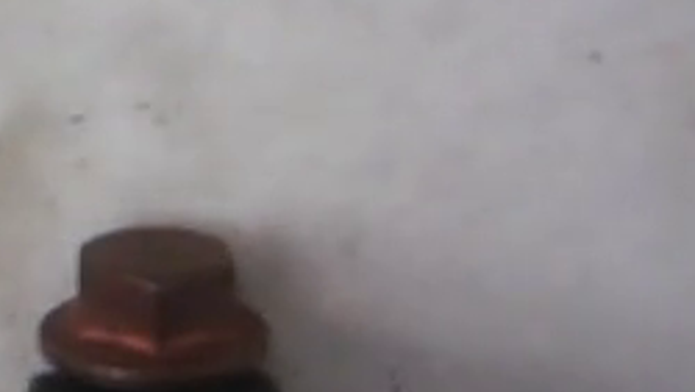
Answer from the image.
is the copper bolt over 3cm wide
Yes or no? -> no
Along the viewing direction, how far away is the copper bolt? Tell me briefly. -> 11.1cm, roughly.
